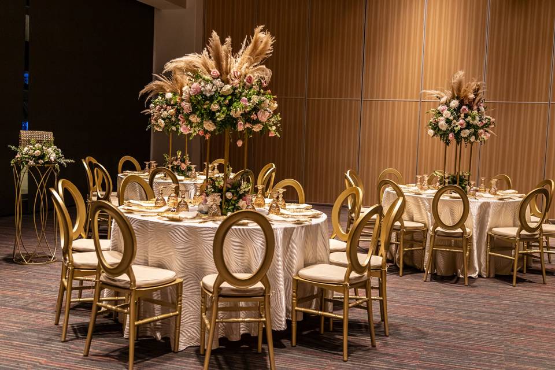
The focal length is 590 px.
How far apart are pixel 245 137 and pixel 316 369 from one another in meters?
1.67

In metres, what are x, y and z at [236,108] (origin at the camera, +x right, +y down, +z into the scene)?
(-0.26, -0.49, 3.75)

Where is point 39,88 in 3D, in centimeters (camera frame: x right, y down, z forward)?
(-377, -153, 926)

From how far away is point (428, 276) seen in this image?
6.11 metres

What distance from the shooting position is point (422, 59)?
10422mm

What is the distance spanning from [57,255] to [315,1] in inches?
275

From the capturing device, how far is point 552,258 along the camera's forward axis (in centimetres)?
728

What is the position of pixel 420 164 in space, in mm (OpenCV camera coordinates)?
(2583, -372, 10617)

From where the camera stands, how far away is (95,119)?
10.6 m

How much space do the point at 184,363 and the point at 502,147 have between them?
8.16 metres

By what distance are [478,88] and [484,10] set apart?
4.26 meters

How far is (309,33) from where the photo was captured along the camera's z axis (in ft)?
36.4

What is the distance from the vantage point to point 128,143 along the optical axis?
11727 mm

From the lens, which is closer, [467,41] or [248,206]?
[248,206]

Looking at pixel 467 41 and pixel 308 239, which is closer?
pixel 308 239

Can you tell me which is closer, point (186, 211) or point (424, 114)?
point (186, 211)

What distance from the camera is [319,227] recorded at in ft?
13.4

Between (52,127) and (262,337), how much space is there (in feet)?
22.7

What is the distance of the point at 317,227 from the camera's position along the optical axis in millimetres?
4074

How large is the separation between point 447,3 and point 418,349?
7.88m

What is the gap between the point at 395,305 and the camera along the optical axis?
4984mm
